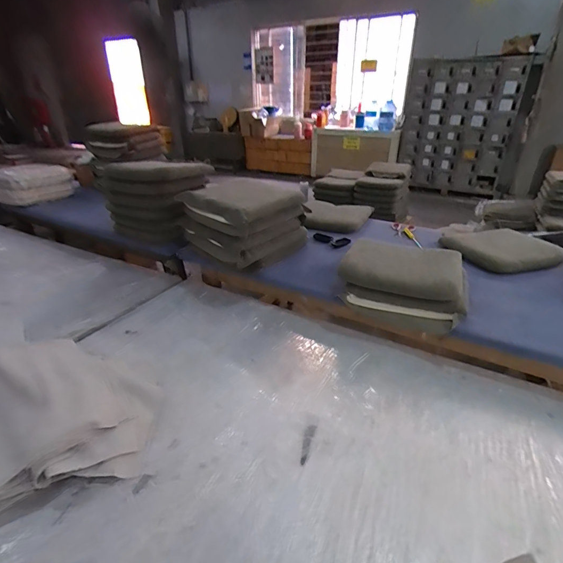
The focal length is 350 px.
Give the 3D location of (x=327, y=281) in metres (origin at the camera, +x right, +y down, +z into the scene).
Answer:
(0.213, 0.001, 1.598)

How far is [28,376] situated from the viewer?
1.036 meters

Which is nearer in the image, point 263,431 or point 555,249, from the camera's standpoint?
point 263,431

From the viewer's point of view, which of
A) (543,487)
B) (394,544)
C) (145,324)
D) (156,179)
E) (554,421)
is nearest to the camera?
(394,544)

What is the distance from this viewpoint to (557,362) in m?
1.104

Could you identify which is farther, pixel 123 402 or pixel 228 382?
pixel 228 382

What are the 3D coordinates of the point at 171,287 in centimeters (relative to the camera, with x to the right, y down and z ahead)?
(-55.8, 3.0, 177.7)

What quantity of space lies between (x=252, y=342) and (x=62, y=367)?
63.3cm

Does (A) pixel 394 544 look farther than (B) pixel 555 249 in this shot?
No

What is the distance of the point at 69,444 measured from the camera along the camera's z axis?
87.0 centimetres

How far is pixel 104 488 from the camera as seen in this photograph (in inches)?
33.37

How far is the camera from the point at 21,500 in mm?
822

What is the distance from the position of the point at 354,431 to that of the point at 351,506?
0.680 feet

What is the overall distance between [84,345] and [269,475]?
870mm

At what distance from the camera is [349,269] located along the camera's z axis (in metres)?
1.334

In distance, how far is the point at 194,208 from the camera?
1.575m

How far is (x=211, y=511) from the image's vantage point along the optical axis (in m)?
0.818

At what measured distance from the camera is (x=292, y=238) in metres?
1.646

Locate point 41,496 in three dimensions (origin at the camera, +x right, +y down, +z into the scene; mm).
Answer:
(-573, 513, 835)

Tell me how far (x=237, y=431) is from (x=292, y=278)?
2.474ft

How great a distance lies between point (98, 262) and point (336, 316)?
1.451 meters

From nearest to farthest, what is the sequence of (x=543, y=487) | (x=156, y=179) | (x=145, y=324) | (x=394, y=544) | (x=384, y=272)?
(x=394, y=544)
(x=543, y=487)
(x=384, y=272)
(x=145, y=324)
(x=156, y=179)

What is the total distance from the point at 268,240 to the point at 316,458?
0.916 meters
